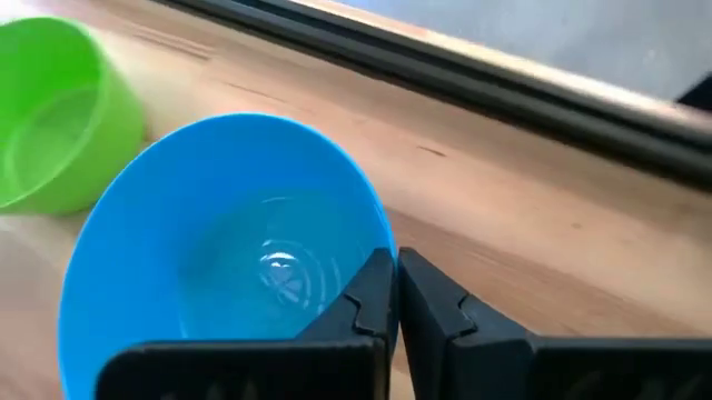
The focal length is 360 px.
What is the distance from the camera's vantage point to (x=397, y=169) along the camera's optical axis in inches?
7.88

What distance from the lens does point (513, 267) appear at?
0.176m

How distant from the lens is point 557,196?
18.4cm

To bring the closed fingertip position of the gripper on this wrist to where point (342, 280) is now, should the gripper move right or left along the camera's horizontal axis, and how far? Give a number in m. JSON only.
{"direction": "left", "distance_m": 0.018}

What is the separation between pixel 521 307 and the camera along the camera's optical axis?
6.70 inches

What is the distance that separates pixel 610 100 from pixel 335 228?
6.02 inches

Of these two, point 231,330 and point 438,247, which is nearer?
point 231,330

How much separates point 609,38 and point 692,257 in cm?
90.5

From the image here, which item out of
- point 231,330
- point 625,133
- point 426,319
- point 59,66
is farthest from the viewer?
point 59,66

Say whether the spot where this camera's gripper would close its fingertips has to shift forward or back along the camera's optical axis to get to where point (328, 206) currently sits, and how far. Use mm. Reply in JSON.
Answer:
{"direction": "forward", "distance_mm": 37}

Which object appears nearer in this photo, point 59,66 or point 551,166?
point 551,166

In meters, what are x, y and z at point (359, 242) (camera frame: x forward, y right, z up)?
(0.139, -0.001, -0.016)

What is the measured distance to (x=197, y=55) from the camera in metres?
0.246

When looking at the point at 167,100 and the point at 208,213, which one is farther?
the point at 167,100

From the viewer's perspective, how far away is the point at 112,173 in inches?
7.97

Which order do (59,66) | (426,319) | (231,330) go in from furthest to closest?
1. (59,66)
2. (231,330)
3. (426,319)

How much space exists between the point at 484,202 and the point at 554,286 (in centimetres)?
5.2

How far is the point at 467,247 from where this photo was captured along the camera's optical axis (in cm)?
18.2

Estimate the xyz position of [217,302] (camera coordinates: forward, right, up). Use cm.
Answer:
(14.5, -5.8, -4.1)

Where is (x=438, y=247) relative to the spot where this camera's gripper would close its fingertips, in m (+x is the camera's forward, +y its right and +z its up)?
(0.075, 0.029, -0.005)

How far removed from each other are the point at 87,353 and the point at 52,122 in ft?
0.648

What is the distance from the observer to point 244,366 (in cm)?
3.4

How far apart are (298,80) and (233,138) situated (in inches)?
4.38

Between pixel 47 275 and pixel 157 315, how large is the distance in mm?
128

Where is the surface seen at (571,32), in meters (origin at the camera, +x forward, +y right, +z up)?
(0.867, 0.508, 0.410)

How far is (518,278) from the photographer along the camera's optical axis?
17.4 centimetres

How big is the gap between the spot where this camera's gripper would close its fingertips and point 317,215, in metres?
0.048
